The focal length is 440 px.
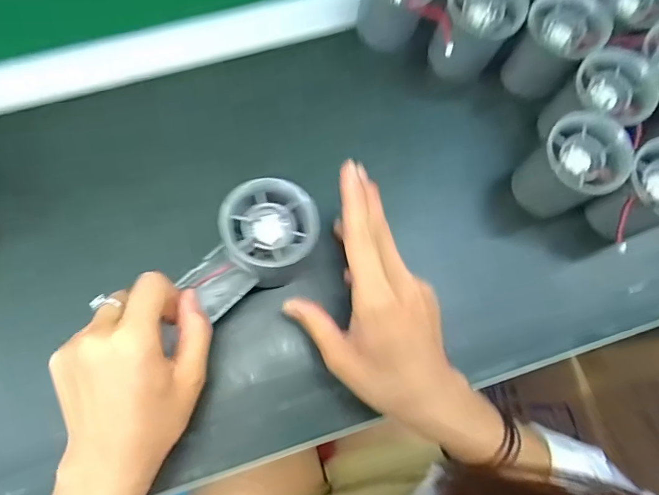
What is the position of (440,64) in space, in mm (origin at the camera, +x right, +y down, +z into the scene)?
(86, -143, 376)

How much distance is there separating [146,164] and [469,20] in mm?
324

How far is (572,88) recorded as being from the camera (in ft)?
1.112

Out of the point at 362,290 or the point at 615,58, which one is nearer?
the point at 362,290

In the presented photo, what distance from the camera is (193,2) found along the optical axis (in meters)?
0.835

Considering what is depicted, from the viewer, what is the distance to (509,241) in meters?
0.384

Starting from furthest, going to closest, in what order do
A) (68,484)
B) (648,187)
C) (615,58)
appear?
(615,58) > (648,187) > (68,484)

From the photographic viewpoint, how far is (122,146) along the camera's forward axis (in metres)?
0.443

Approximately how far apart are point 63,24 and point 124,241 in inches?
20.89

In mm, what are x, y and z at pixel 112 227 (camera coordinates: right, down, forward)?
(-237, -20, 458)

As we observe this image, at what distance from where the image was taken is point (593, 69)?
0.337m

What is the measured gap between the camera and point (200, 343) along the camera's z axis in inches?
9.41

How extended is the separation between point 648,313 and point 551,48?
0.202 meters

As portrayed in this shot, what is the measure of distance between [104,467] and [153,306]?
0.284ft

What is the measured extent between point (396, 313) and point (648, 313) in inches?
8.27

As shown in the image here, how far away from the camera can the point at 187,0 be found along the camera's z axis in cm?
82.5

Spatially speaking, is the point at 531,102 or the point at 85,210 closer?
the point at 531,102

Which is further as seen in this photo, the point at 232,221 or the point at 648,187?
the point at 648,187

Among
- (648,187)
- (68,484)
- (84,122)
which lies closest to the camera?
(68,484)

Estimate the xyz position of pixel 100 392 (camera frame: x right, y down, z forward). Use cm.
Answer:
(-11.5, 7.3, 20.2)

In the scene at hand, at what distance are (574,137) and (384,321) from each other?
190 millimetres

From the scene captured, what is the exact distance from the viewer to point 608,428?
56.3 cm

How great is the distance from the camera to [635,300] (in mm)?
340
